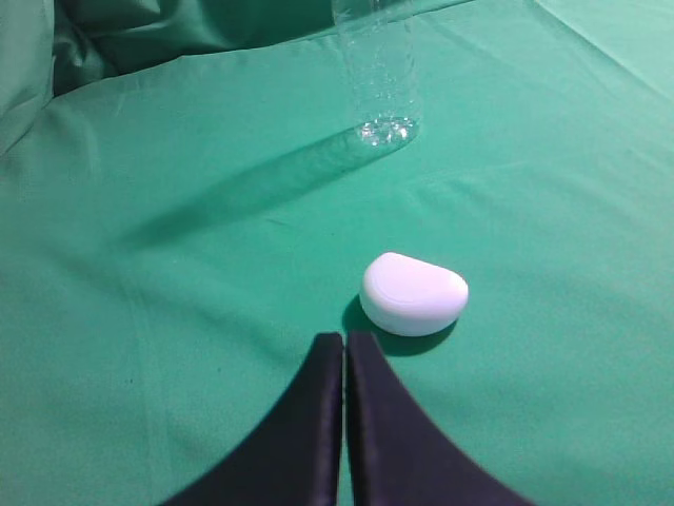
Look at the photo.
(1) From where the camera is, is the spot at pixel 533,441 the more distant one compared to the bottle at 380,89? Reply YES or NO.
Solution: NO
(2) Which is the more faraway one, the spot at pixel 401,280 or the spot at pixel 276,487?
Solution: spot at pixel 401,280
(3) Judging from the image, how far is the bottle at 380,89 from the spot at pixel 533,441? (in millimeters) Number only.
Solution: 272
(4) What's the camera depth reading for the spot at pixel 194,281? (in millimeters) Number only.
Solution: 358
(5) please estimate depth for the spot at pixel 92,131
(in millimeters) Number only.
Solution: 548
